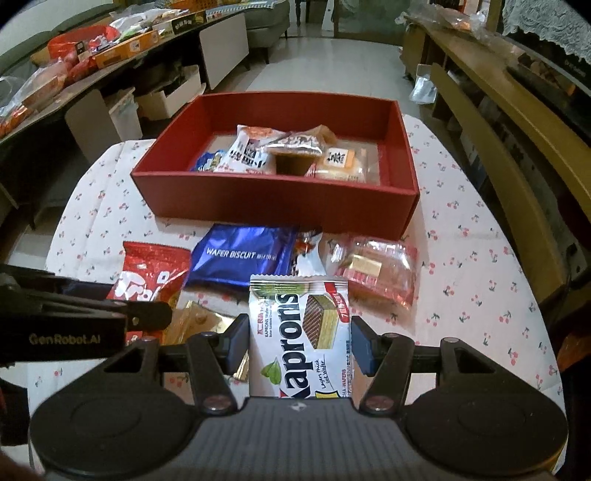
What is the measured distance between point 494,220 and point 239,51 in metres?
1.386

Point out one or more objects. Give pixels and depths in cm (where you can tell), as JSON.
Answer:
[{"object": "white pack", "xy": [308, 259], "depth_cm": 23.7}, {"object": "gold sachet", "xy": [196, 322], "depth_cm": 21.3}, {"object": "clear pink pack", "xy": [373, 270]}, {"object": "wooden bench", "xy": [517, 148], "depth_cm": 30.2}, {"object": "blue wafer biscuit pack", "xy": [240, 259], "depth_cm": 24.2}]

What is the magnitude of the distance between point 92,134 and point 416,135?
0.620 metres

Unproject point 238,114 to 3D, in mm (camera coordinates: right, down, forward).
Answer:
(-84, -206, 357)

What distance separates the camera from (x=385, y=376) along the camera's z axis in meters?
0.066

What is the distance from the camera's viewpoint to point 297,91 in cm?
32.0

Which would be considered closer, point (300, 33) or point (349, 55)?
point (349, 55)

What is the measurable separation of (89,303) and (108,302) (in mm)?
17

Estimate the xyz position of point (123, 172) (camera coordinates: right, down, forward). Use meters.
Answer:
(-0.266, -0.128, 0.350)

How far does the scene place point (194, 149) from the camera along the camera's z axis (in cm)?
35.3

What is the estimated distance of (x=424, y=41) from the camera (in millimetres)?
761

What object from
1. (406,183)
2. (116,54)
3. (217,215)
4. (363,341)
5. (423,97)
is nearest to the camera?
(363,341)

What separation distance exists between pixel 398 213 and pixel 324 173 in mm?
83

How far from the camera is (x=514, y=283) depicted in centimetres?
23.0

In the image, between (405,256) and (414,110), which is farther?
(414,110)

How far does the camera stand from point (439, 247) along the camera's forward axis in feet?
0.851

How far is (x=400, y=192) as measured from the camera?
0.690ft

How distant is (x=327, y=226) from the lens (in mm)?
262
